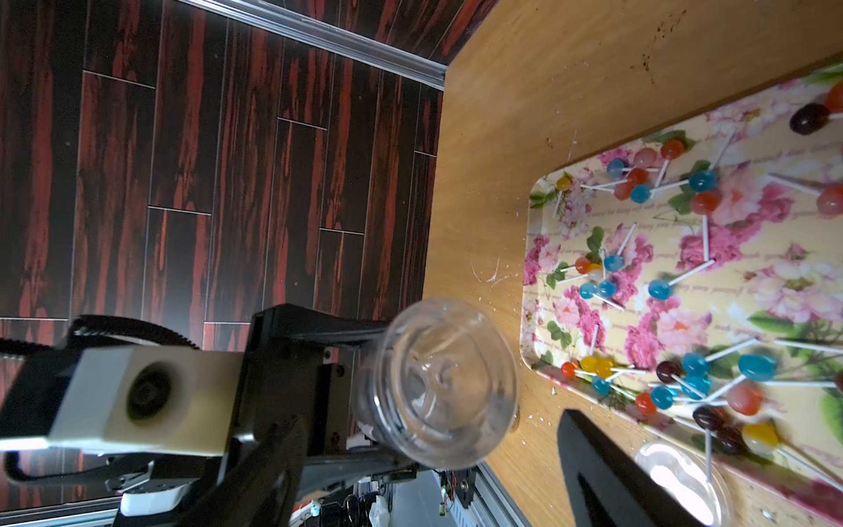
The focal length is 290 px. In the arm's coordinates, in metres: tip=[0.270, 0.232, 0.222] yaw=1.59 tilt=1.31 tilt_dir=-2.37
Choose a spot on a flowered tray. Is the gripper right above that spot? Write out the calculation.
Flowered tray: pixel (768, 293)
Spot straight below the gripper: (510, 423)
Error right in the picture ~ 0.011 m
Error up in the picture ~ 0.057 m
Picture right, in the arm's axes = (cos(yaw), sin(yaw)) = (cos(1.59), sin(1.59)) = (-0.019, 1.000)
Picture up, in the arm's axes = (-sin(yaw), cos(yaw)) = (-1.000, -0.019)
Move = error right * picture right + error up * picture up = 0.011 * (-0.019, 1.000) + 0.057 * (-1.000, -0.019) = (-0.057, 0.010) m
Target = tip + move = (0.270, 0.232) + (-0.057, 0.010) = (0.213, 0.242) m
Length of the move = sqrt((-0.057)**2 + 0.010**2) = 0.058 m
Lined up (within 0.02 m)? 0.058 >= 0.02, so no
